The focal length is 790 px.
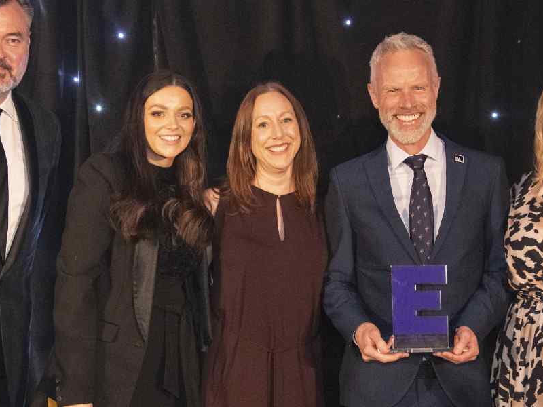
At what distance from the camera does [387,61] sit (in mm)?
2586

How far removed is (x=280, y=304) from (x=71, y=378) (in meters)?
0.66

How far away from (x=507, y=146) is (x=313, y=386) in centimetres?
127

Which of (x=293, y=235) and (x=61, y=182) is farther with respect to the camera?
(x=61, y=182)

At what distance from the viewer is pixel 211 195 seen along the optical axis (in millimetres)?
2634

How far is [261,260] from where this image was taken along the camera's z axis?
8.16 feet

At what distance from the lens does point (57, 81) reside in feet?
10.0

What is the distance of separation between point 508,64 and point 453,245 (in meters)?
1.02

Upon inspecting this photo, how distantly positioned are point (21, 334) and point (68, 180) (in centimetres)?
73

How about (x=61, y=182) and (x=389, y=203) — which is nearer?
(x=389, y=203)

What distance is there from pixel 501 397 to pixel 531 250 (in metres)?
0.49

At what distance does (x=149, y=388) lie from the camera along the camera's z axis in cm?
246

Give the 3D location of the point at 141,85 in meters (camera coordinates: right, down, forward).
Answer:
(-0.42, -0.38, 2.59)

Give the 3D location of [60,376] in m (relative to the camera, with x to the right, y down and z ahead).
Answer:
(-0.63, 0.52, 2.39)

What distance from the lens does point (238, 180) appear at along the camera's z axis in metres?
2.59

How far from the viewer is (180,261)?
2482 millimetres

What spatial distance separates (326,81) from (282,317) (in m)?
1.05

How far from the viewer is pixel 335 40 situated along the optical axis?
3070 mm

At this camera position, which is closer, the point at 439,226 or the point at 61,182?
the point at 439,226

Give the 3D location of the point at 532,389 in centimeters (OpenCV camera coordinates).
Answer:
(79, 56, 237)

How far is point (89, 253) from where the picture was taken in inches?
93.9
